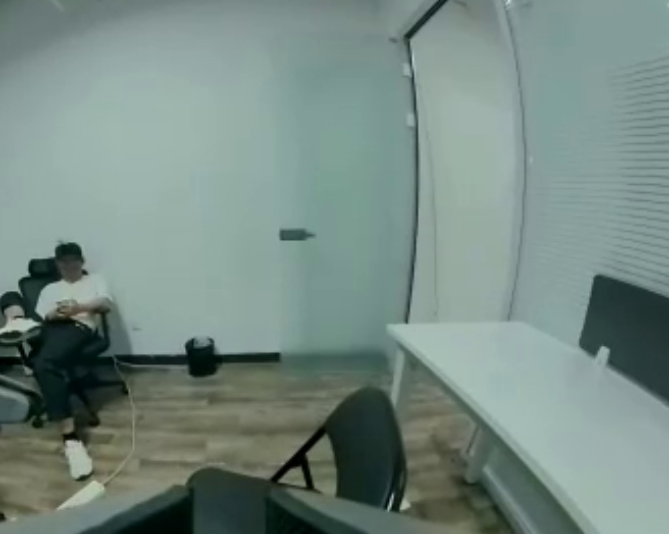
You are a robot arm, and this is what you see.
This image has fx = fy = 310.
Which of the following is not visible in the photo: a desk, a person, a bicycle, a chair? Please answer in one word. Bicycle
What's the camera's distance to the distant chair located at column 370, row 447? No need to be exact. Approximately 48 centimeters.
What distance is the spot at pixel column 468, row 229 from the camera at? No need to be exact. Depth: 205 centimeters.
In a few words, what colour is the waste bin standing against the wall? It is black.
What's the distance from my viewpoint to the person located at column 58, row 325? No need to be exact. It's about 125 centimeters away.
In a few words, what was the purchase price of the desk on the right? Cannot be determined from the photo.
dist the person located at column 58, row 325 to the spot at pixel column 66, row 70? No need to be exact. That's roughly 197 centimeters.
